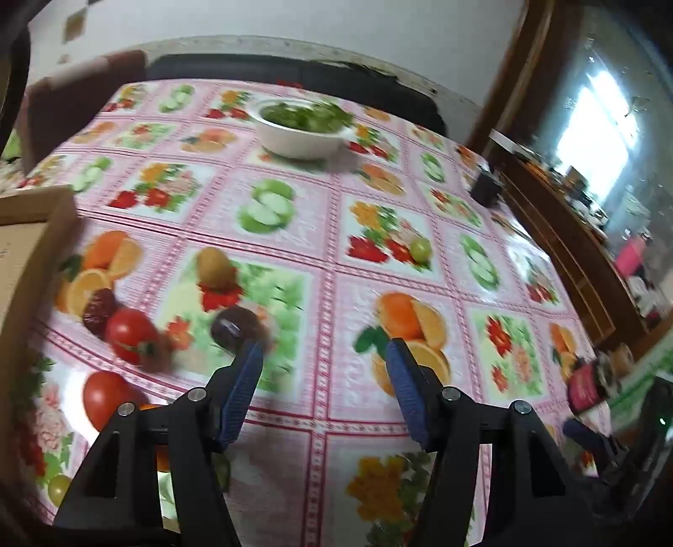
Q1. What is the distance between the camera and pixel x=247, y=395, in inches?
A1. About 3.4 inches.

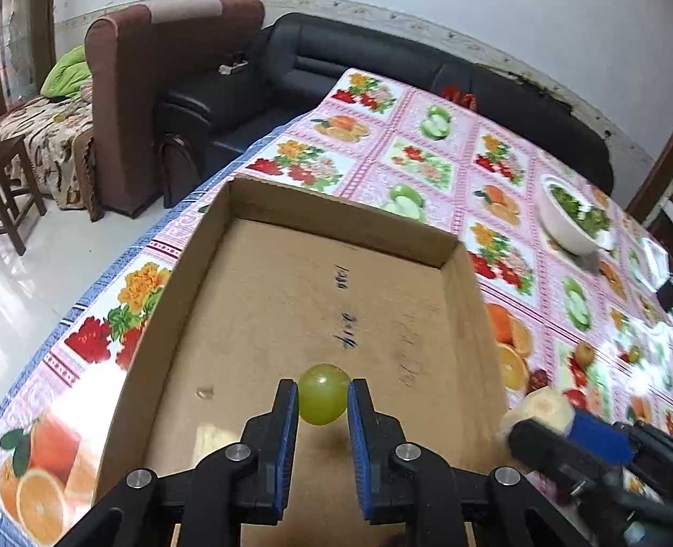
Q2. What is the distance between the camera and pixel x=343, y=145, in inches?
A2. About 15.6 inches.

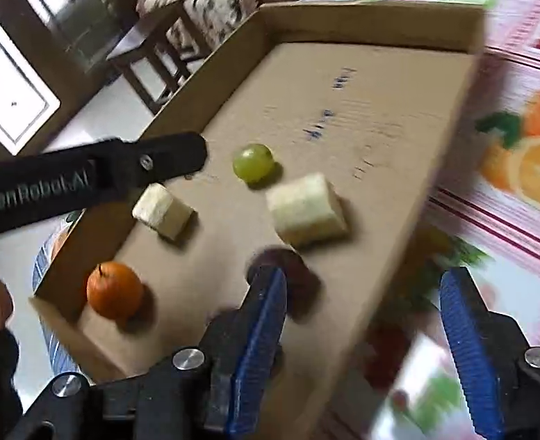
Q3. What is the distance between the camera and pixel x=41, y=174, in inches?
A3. About 3.9 inches.

